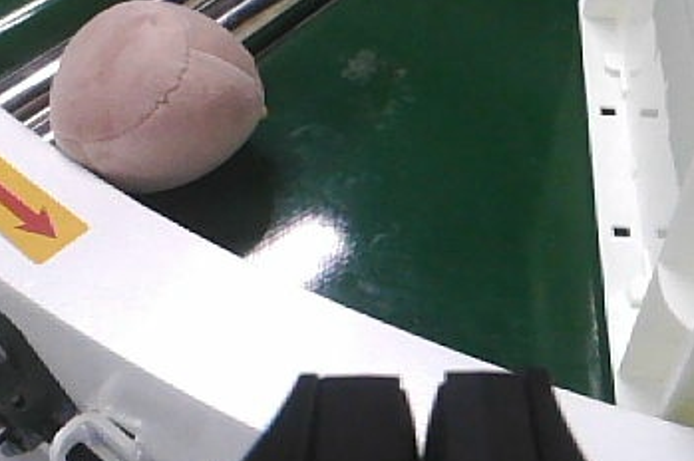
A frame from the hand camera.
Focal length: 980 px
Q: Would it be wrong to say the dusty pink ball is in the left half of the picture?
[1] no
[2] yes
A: 1
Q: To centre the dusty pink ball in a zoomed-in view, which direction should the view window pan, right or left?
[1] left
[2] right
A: 1
